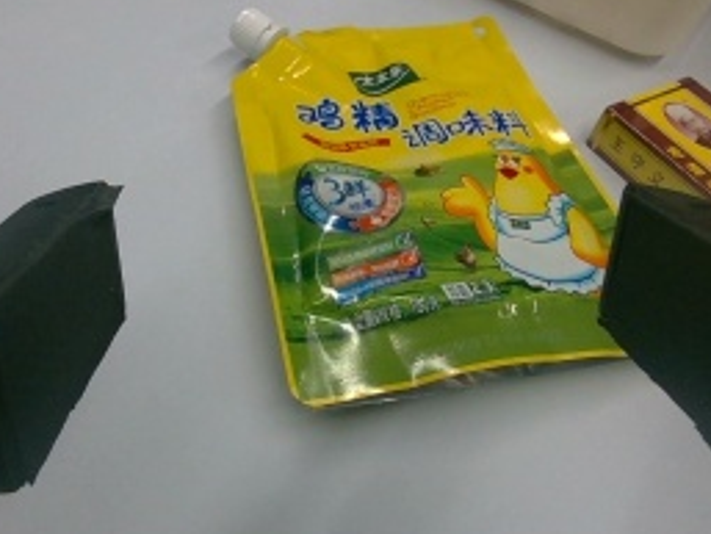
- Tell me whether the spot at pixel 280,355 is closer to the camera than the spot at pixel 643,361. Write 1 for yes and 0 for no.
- 0
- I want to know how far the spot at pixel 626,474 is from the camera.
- 0.196 meters
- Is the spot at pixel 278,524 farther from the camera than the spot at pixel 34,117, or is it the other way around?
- the spot at pixel 34,117
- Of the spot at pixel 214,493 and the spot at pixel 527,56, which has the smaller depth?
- the spot at pixel 214,493
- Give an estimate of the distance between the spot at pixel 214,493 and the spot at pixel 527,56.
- 0.275 meters
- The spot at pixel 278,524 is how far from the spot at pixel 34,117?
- 0.197 meters
